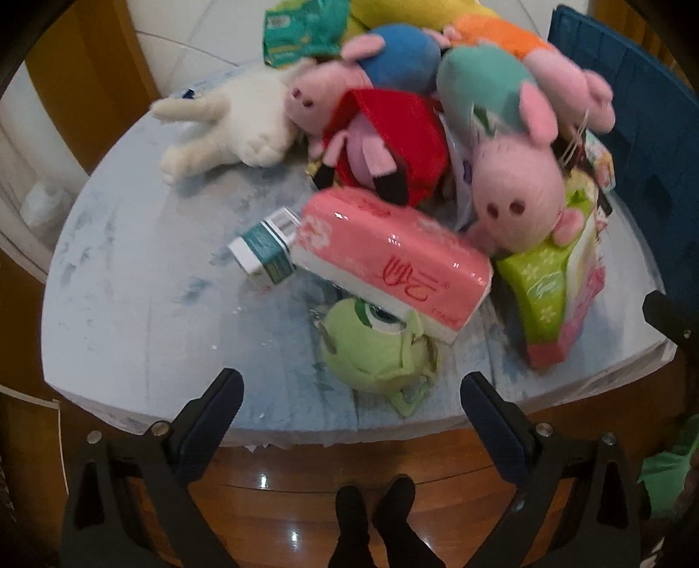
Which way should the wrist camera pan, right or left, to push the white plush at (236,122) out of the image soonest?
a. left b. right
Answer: b
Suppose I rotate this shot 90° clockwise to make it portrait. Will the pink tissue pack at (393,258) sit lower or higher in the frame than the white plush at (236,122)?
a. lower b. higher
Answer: a
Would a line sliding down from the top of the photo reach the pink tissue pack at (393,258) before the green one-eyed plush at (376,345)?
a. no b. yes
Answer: b
